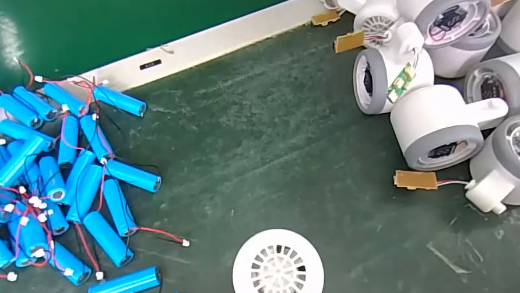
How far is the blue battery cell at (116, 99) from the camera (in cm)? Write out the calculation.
Opposite edges: (93, 89), (146, 111)
Physical span ≈ 5.5 cm
Apparent span = √((146 - 93)² + (111 - 89)²) = 57 px
Focal length ≈ 360 px
Distance = focal length · physical span / apparent span = 360 · 5.5 / 57 = 34.7 cm
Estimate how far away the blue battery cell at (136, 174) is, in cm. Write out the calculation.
Opposite edges: (104, 165), (160, 186)
Physical span ≈ 5.2 cm
Apparent span = √((160 - 104)² + (186 - 165)²) = 60 px
Distance = focal length · physical span / apparent span = 360 · 5.2 / 60 = 31.2 cm
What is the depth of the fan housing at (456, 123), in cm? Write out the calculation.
Opposite edges: (390, 114), (507, 114)
Physical span ≈ 10.1 cm
Apparent span = 507 - 390 = 117 px
Distance = focal length · physical span / apparent span = 360 · 10.1 / 117 = 31.1 cm
